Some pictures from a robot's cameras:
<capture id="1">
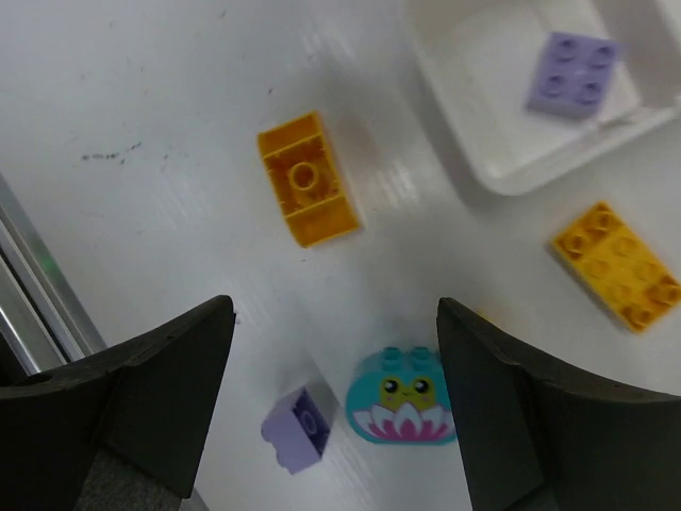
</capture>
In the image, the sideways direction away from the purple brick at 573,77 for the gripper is left.
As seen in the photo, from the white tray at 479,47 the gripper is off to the left.
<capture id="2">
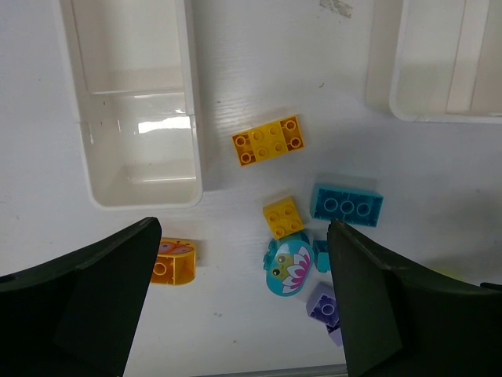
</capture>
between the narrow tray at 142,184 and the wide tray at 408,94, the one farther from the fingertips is the wide tray.
